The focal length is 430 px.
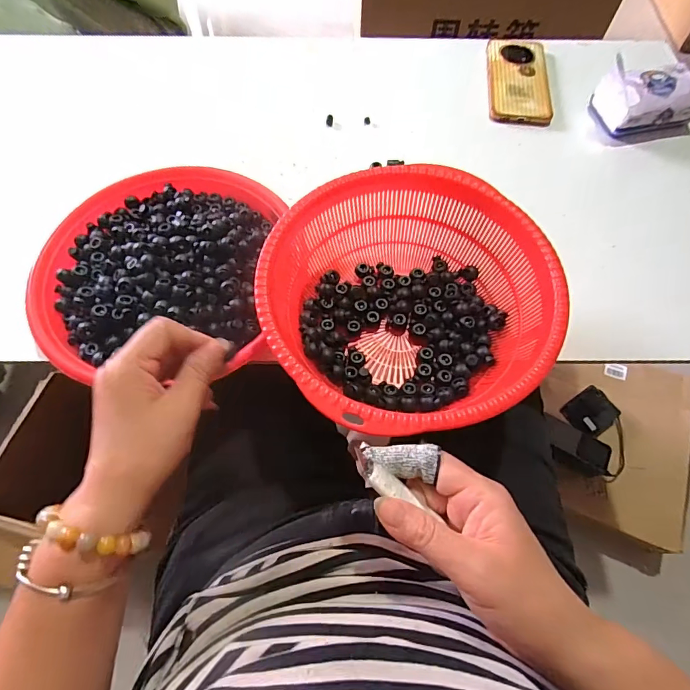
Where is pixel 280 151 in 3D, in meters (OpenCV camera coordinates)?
(-0.077, -0.233, 0.519)

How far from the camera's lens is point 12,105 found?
1.893ft

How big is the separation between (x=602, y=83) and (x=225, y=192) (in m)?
0.473

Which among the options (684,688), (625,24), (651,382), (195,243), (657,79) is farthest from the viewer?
(625,24)

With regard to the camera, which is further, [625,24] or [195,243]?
[625,24]

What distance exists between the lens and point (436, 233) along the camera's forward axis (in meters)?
0.426

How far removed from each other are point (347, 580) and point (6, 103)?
71.9 centimetres

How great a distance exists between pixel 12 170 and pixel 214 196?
33.4cm

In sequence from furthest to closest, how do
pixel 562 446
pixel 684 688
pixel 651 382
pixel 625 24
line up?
pixel 625 24 > pixel 651 382 > pixel 562 446 > pixel 684 688

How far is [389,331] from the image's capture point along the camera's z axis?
407 mm

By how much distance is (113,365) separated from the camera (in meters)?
0.255

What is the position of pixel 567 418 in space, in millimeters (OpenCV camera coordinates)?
(417, 137, 808)

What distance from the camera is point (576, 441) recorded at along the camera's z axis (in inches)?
29.39

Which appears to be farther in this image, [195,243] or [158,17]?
[158,17]

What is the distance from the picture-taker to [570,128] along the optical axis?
21.15 inches

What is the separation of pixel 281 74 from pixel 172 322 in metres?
0.465

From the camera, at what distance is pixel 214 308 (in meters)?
0.388

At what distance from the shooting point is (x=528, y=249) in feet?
1.170

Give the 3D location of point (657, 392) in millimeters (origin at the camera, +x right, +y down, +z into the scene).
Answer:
(601, 91, 830)

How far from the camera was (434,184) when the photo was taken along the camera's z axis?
14.82 inches

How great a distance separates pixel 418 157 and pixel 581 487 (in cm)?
60.5

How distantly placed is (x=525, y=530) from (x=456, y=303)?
0.211 meters
